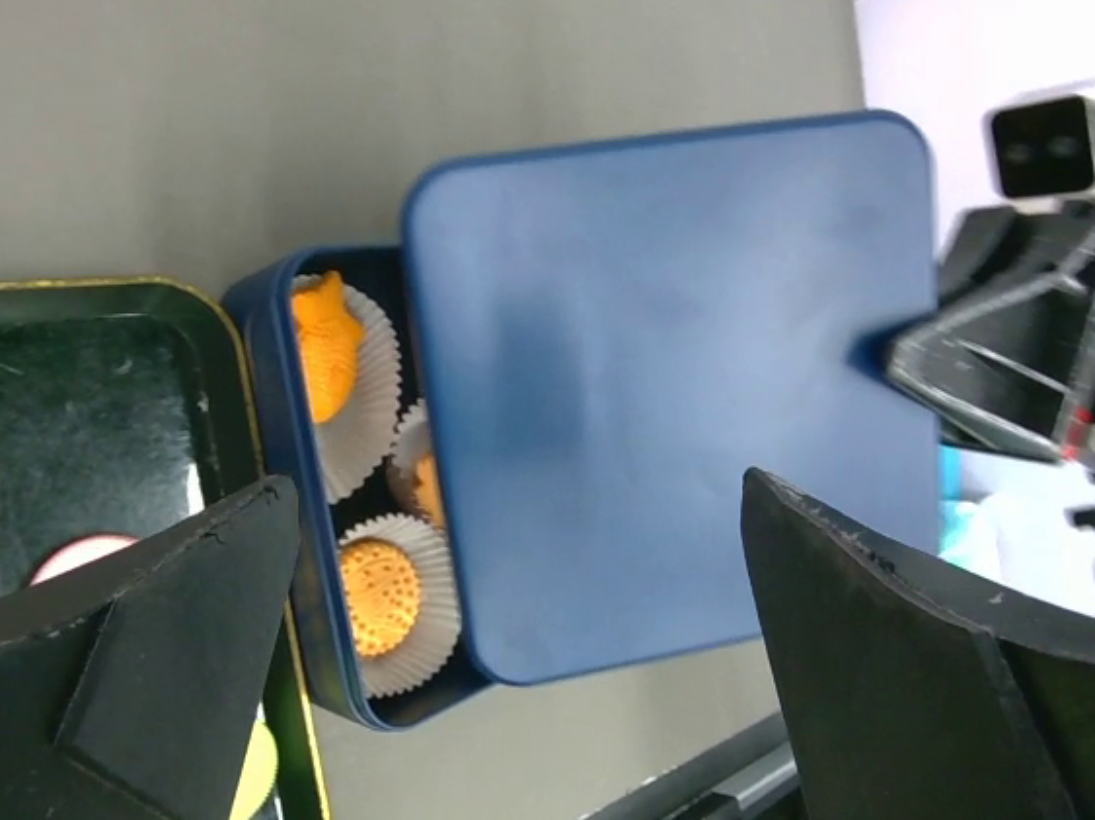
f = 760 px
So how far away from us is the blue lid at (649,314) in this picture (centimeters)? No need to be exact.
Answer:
25
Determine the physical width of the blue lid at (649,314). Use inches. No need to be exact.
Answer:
6
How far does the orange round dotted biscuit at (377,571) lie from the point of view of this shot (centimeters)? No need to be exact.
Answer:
33
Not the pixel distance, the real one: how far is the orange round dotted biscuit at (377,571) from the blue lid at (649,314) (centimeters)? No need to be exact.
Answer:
17
